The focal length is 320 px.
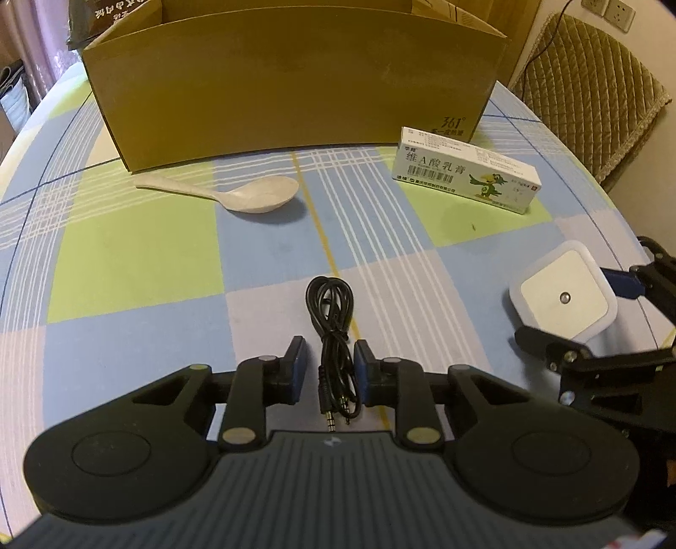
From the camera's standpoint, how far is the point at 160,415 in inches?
2.41

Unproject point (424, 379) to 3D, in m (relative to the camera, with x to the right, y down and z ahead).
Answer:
(0.027, 0.033, 0.088)

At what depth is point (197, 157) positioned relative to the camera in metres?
0.240

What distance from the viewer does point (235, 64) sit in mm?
176

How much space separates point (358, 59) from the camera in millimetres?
191

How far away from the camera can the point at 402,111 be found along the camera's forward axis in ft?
0.792

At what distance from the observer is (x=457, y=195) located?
247 millimetres

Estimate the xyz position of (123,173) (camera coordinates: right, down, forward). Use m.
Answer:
(-0.193, -0.088, 0.234)

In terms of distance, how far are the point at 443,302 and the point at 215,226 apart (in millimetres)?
164

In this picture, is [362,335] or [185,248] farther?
[185,248]

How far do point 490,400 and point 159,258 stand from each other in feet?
0.677

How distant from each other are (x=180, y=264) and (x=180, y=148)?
0.106 m

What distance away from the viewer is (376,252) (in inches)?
8.32

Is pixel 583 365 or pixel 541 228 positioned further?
pixel 541 228

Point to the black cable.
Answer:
(331, 333)

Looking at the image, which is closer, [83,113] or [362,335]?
[362,335]

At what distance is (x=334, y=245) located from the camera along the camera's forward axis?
8.32 inches

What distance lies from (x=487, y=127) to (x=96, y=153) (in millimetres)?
445
